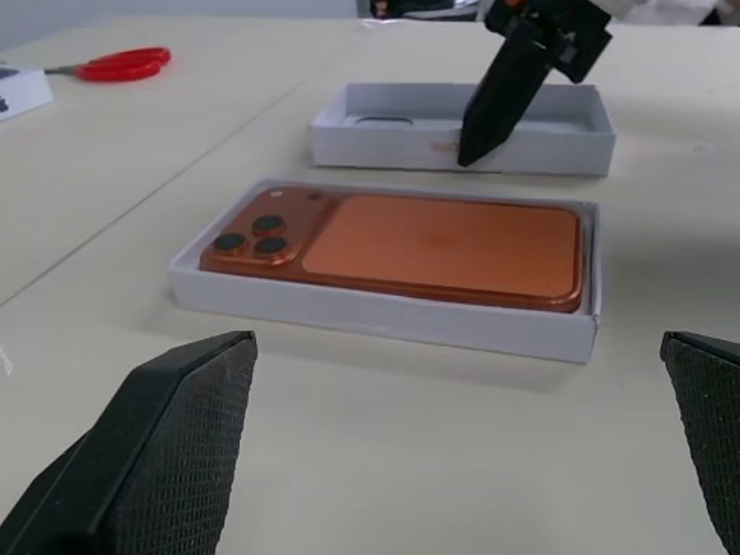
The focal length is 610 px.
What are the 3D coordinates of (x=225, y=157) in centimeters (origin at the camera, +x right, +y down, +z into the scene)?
(-9.4, -7.8, 40.2)

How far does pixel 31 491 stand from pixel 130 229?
0.285 m

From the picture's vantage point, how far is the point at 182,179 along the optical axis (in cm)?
37.8

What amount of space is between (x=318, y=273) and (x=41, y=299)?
0.433ft

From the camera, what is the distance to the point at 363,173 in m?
0.370

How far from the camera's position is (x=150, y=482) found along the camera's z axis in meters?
0.064

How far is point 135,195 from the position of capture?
36.2cm

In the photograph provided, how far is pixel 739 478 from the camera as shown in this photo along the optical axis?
3.02 inches

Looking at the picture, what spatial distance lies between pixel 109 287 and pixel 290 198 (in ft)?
0.309

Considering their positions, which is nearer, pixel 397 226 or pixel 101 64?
pixel 397 226

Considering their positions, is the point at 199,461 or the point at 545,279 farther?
the point at 545,279

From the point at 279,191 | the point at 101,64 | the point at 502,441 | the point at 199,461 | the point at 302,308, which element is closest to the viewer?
the point at 199,461

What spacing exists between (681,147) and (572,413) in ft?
0.834

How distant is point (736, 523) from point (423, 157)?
0.304 metres

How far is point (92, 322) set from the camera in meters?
0.261

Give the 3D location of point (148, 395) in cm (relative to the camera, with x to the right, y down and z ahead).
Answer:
(-2.6, 1.4, 7.2)

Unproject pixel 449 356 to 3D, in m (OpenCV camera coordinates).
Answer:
(0.030, 0.030, 0.225)

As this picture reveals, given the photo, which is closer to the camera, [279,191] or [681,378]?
[681,378]

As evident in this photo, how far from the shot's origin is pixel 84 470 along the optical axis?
0.205 ft

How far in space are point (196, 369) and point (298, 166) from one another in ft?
1.026

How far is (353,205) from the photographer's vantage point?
11.58 inches

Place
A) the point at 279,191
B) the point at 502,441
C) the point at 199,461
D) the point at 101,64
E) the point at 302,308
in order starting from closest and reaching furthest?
1. the point at 199,461
2. the point at 502,441
3. the point at 302,308
4. the point at 279,191
5. the point at 101,64

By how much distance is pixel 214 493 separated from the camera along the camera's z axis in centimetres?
8.2
